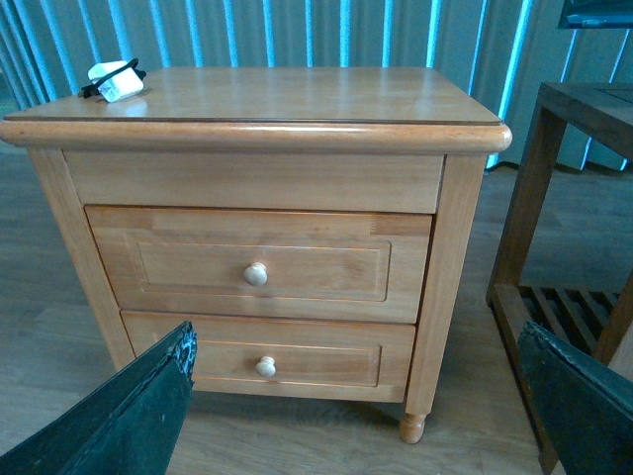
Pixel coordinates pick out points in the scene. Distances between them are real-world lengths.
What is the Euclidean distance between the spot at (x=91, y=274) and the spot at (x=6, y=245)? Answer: Approximately 0.862 m.
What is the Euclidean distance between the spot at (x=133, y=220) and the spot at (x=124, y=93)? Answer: Approximately 0.141 m.
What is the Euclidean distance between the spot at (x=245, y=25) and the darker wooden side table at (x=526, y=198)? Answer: Approximately 1.128 m.
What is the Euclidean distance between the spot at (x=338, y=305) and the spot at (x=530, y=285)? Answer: Approximately 0.553 m.
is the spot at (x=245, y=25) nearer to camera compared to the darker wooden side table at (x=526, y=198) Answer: No.
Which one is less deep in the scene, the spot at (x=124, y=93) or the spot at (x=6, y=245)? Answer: The spot at (x=124, y=93) is closer.
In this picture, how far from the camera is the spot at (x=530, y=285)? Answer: About 0.818 m.
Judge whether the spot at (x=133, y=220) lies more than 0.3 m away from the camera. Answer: Yes.
